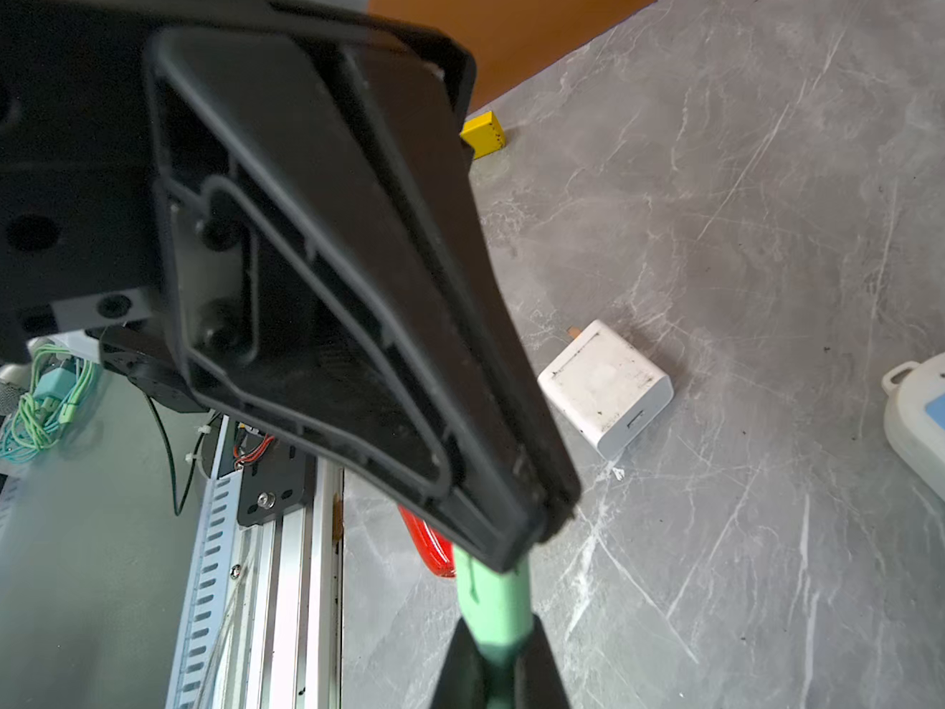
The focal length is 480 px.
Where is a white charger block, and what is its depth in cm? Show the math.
Position in the image: (604, 386)
Endpoints: (565, 348), (645, 426)
Span in the image = √((645 - 565)² + (426 - 348)²) = 112 px
Physical span ≈ 6.2 cm
Depth = focal length · physical span / span in the image = 480 · 6.2 / 112 = 26.6 cm
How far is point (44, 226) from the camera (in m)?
0.087
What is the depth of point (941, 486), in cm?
20.3
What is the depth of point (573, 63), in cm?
47.1
